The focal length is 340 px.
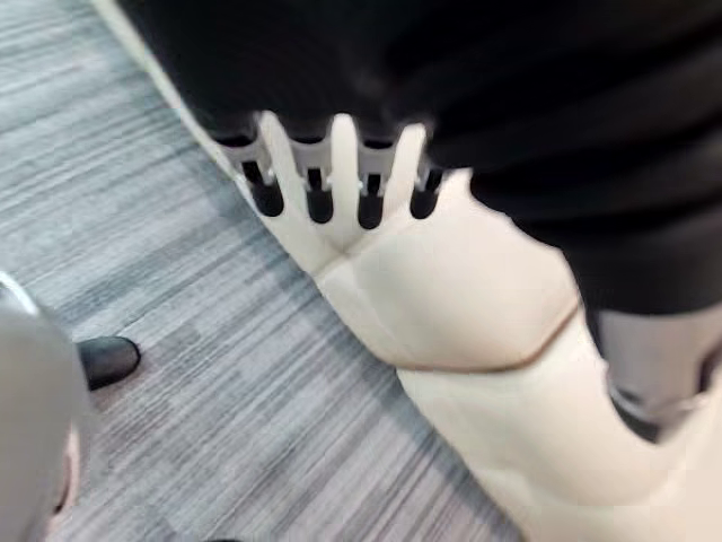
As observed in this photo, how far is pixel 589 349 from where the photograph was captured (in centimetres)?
33.2

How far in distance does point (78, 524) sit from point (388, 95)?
64.8 cm

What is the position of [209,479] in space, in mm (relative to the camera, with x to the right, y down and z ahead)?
(-241, 298, 511)

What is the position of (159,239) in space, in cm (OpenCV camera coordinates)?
(-33.0, -6.5, 53.4)

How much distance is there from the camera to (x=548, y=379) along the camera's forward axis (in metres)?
0.34

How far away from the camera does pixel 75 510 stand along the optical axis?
17.53 inches

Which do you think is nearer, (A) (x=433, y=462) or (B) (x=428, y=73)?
(B) (x=428, y=73)

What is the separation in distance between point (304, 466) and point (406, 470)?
0.20m

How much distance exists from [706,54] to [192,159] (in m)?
0.65

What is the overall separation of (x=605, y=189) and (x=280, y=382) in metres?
0.56

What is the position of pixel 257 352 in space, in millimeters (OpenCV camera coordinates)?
(-187, 119, 566)

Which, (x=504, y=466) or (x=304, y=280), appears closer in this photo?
(x=504, y=466)

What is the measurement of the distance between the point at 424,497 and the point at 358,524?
137mm

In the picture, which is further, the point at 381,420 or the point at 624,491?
the point at 381,420

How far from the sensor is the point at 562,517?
17.85 inches

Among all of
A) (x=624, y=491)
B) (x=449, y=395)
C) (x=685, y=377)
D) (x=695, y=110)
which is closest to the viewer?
(x=695, y=110)

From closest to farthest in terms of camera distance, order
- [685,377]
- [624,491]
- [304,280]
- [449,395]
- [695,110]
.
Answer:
1. [695,110]
2. [685,377]
3. [624,491]
4. [449,395]
5. [304,280]

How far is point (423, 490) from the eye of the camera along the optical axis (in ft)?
2.12

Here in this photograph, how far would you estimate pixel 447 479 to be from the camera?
26.26 inches

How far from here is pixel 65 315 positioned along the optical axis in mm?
471

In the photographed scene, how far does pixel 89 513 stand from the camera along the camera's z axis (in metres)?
0.45

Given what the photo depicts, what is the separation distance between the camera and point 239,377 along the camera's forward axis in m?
0.55

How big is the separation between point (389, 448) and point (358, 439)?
0.221ft
